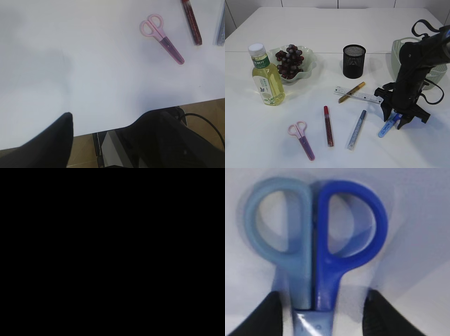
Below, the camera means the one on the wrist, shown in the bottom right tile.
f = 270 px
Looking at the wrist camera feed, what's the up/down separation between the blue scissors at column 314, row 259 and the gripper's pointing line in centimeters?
Up: 2.4 cm.
